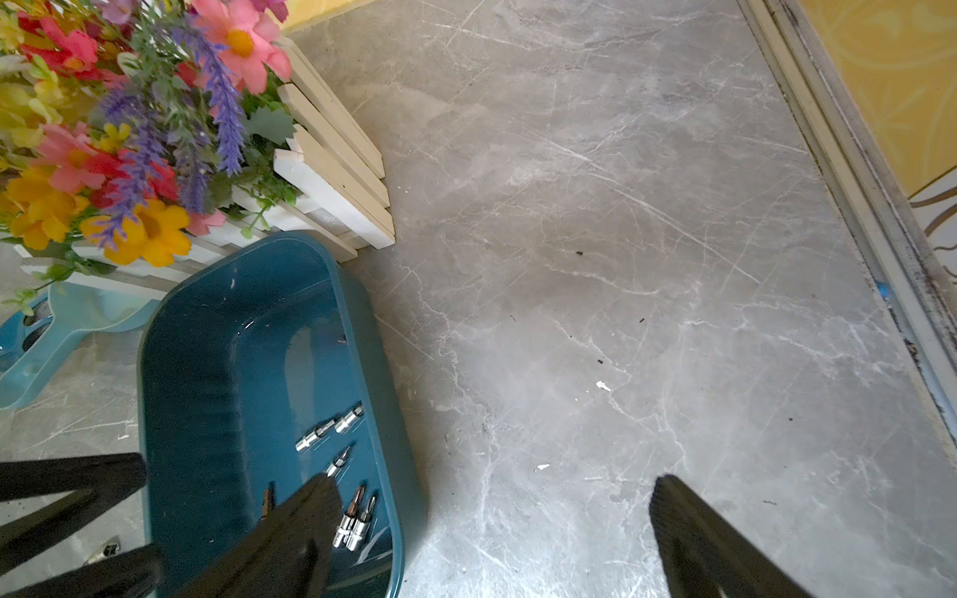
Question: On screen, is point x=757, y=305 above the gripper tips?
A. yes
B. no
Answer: A.

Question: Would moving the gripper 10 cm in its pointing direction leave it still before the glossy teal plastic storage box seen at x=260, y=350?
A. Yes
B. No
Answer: A.

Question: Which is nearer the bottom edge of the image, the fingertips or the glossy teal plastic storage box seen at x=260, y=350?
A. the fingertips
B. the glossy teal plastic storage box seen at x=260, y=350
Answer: A.

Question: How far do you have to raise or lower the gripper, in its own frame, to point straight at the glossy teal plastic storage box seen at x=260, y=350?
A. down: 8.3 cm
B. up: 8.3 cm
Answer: A.

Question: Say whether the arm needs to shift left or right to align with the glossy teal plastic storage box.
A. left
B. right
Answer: A.

